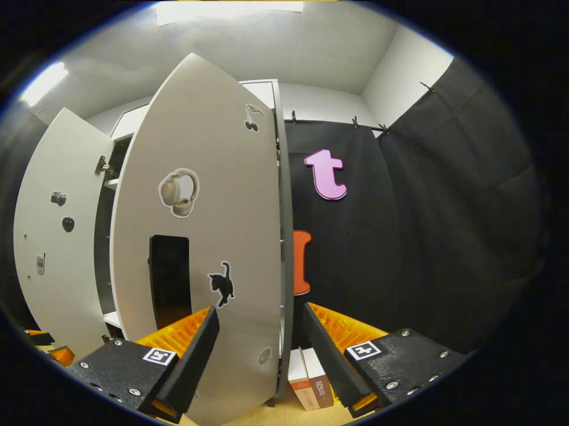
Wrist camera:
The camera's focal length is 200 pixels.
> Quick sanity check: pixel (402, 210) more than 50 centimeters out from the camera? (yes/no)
Yes
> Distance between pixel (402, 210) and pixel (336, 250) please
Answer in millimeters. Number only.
429
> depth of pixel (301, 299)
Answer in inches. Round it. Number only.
29
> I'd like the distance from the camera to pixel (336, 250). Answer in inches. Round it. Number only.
31
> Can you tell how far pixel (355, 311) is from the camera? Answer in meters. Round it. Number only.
0.71
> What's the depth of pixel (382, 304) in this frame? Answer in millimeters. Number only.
712
